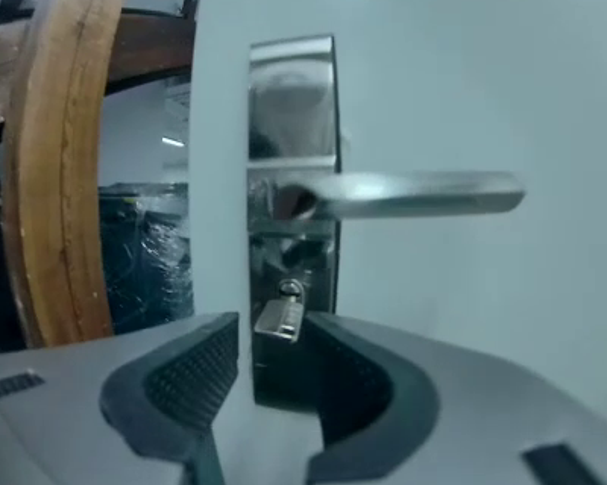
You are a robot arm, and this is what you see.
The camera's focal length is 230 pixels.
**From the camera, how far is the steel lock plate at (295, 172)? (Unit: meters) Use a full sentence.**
Seen from the camera, the steel lock plate at (295, 172) lies at a depth of 0.144 m.

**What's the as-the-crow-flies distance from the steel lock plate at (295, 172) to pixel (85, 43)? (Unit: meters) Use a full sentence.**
Measured in 3D, the distance from the steel lock plate at (295, 172) to pixel (85, 43) is 0.474 m.

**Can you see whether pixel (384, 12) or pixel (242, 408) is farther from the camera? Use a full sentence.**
As for pixel (384, 12) and pixel (242, 408), the farther away is pixel (242, 408).

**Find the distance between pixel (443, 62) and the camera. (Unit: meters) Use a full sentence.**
From the look of it, pixel (443, 62) is 0.121 m from the camera.

